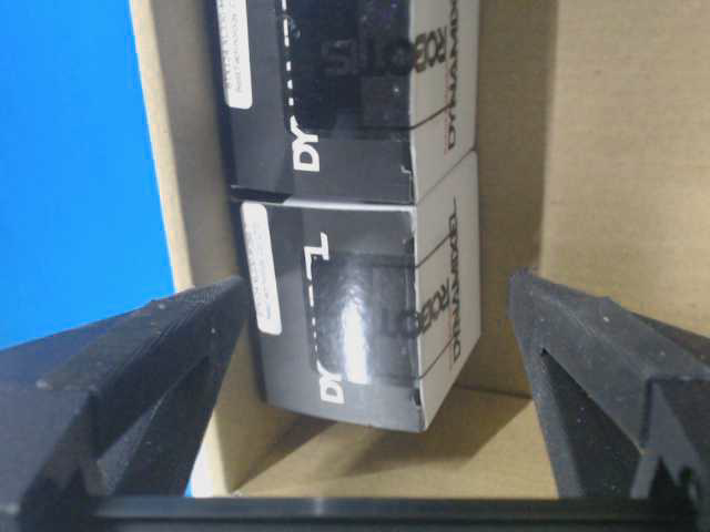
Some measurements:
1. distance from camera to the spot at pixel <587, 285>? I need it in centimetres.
20.1 centimetres
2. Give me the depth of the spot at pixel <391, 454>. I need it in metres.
0.204 metres
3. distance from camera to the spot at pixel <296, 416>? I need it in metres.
0.221 metres
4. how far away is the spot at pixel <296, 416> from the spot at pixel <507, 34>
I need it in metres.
0.125 metres
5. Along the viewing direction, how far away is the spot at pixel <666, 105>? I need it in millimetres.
174 millimetres
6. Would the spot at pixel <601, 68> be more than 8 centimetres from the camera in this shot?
Yep
